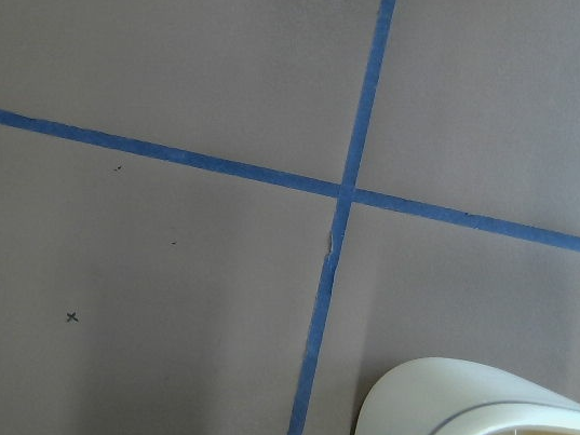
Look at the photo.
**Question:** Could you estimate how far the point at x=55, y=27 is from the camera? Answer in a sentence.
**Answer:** The point at x=55, y=27 has a depth from the camera of 13.7 inches.

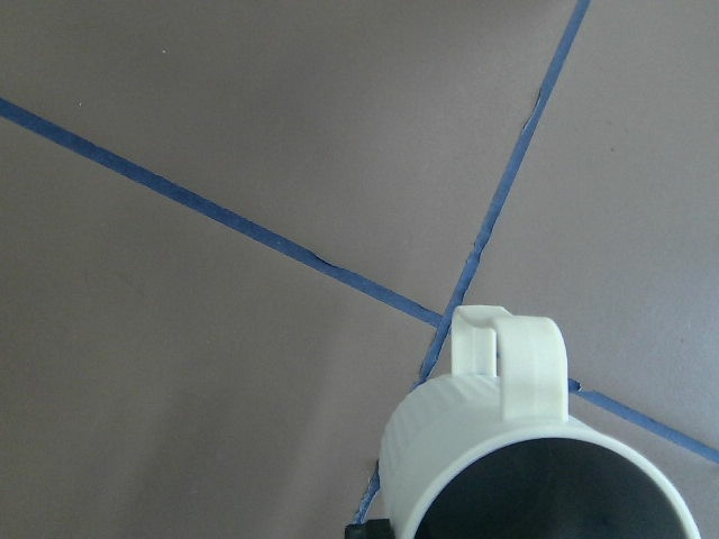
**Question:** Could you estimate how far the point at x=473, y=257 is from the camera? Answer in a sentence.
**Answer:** The point at x=473, y=257 has a depth from the camera of 15.3 inches.

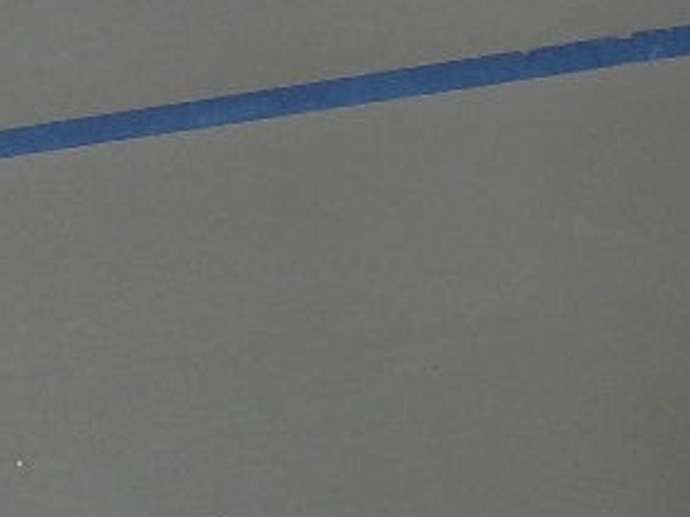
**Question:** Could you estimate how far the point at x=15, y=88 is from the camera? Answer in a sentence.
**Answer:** The point at x=15, y=88 has a depth from the camera of 16.4 inches.

